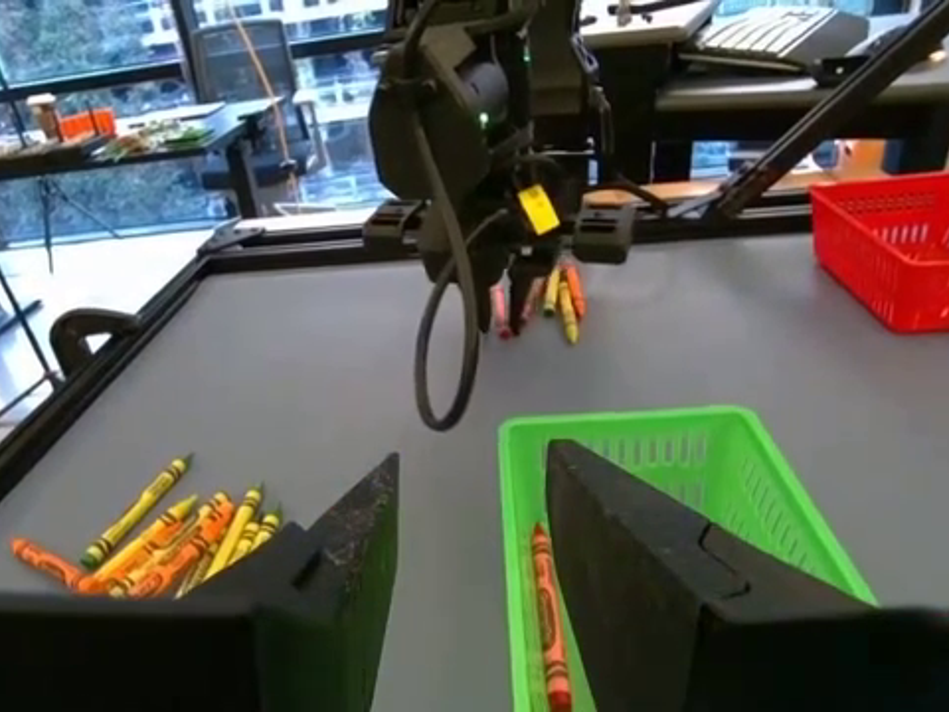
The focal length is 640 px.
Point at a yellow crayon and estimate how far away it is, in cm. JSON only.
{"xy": [97, 552], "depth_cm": 33.3}
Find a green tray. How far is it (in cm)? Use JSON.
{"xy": [702, 453], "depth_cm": 28.9}
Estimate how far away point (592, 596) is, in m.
0.082
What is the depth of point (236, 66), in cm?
312.9
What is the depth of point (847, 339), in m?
0.418
